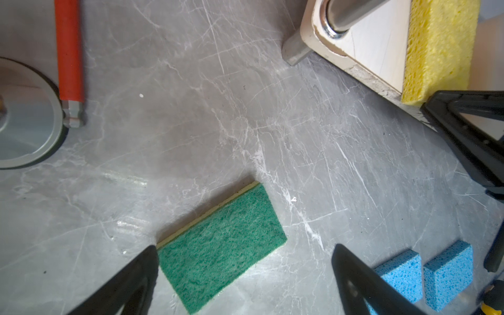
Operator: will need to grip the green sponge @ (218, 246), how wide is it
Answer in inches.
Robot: Something like 3 in.
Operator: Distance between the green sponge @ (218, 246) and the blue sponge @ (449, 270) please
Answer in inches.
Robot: Roughly 17 in in a straight line.
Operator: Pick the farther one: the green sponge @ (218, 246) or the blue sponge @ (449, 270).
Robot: The blue sponge is more distant.
